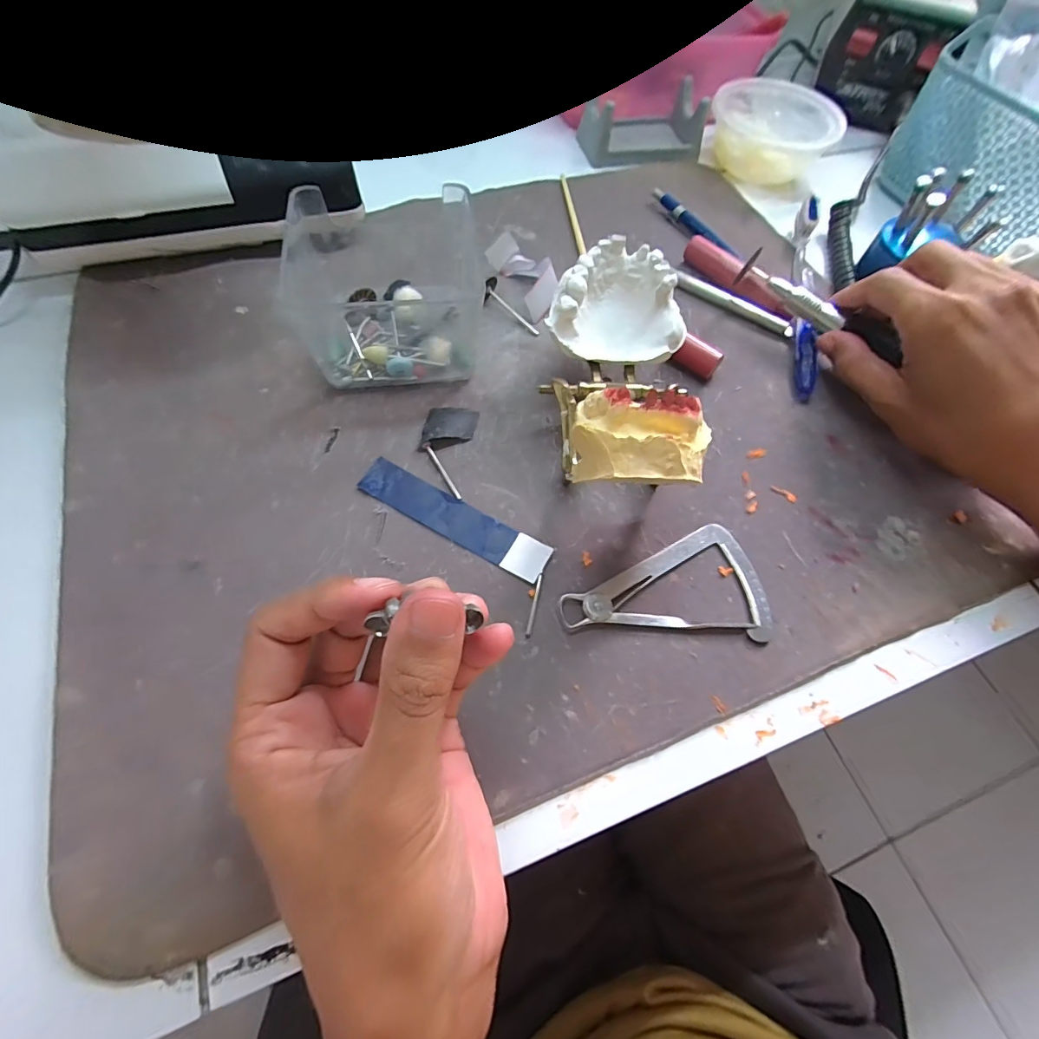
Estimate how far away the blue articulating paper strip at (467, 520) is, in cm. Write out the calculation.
Edges: (365, 472), (543, 567)
Actual size ≈ 10.1 cm
Size in pixels = √((543 - 365)² + (567 - 472)²) = 202 px
Focal length ≈ 480 px
Distance from the camera = focal length · actual size / size in pixels = 480 · 10.1 / 202 = 24.0 cm
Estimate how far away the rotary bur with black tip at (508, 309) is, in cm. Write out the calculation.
Edges: (489, 277), (535, 336)
Actual size ≈ 4.8 cm
Size in pixels = √((535 - 489)² + (336 - 277)²) = 75 px
Distance from the camera = focal length · actual size / size in pixels = 480 · 4.8 / 75 = 30.7 cm
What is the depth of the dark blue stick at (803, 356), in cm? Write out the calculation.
Edges: (805, 321), (804, 404)
Actual size ≈ 5.2 cm
Size in pixels = √((805 - 804)² + (404 - 321)²) = 83 px
Distance from the camera = focal length · actual size / size in pixels = 480 · 5.2 / 83 = 30.1 cm
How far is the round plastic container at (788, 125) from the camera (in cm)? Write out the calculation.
Edges: (713, 130), (846, 130)
Actual size ≈ 11.0 cm
Size in pixels = 846 - 713 = 133 px
Distance from the camera = focal length · actual size / size in pixels = 480 · 11.0 / 133 = 39.7 cm
